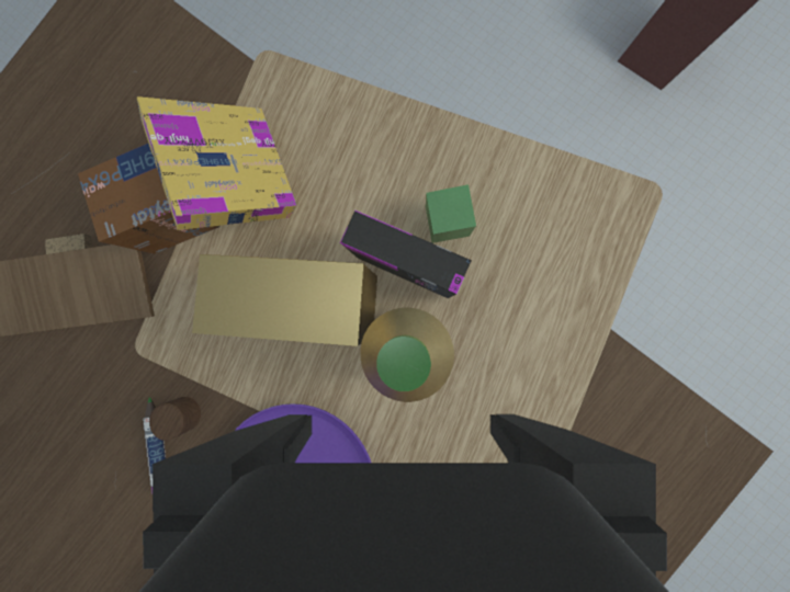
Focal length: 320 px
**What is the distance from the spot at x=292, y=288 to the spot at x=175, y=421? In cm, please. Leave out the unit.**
18.4

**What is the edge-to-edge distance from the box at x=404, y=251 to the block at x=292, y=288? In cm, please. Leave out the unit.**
0.7

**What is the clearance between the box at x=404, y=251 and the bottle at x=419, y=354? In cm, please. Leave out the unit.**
2.1

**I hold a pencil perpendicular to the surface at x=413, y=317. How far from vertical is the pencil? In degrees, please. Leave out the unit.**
54

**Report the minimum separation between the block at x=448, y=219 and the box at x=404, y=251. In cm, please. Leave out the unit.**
1.5

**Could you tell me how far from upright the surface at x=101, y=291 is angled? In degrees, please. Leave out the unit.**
81

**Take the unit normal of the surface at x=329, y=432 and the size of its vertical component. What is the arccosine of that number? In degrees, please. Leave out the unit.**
0

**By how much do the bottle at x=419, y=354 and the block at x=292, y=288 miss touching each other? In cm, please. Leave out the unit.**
0.5

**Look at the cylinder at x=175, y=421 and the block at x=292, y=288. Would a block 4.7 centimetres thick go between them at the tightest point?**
Yes

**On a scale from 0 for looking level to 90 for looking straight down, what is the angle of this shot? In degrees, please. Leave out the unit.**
85

